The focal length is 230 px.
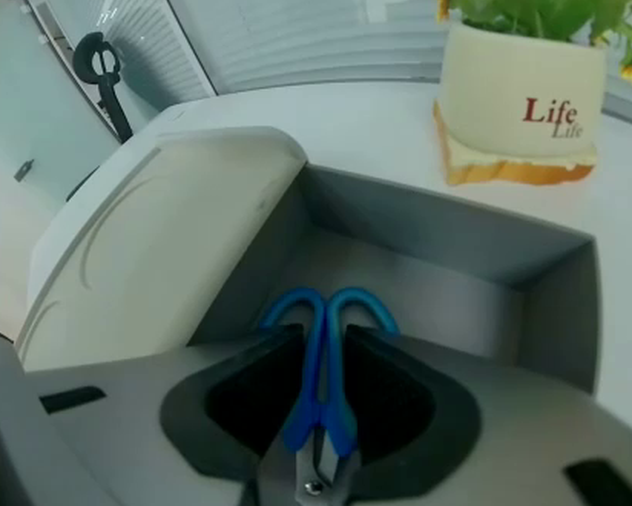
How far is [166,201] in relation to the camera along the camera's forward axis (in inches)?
4.23

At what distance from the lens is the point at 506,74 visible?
8.2 centimetres

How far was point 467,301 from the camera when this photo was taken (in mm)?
105

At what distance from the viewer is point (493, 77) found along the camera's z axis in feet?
0.29

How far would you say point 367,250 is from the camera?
0.13 metres

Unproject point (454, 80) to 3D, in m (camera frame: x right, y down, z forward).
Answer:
(0.094, -0.113, 0.115)

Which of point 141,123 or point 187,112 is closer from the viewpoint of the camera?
point 187,112

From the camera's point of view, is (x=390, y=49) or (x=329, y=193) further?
(x=390, y=49)

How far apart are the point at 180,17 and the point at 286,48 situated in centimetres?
27.6

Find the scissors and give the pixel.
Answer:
[322,348]

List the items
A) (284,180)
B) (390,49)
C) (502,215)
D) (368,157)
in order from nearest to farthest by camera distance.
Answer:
(502,215) < (284,180) < (368,157) < (390,49)

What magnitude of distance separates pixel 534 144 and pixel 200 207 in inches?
7.66

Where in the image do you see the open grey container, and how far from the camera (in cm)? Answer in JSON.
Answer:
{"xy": [457, 238], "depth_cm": 9.1}

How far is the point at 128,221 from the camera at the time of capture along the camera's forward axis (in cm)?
11.1

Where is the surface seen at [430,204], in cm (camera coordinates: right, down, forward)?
(4.4, -1.8, 8.3)

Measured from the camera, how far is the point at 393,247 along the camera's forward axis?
0.12 metres

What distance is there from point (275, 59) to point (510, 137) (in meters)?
0.41

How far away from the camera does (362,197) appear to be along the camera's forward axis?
0.326ft

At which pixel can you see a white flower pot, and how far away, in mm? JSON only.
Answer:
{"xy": [523, 112], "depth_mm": 91}

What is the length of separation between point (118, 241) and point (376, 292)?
142mm
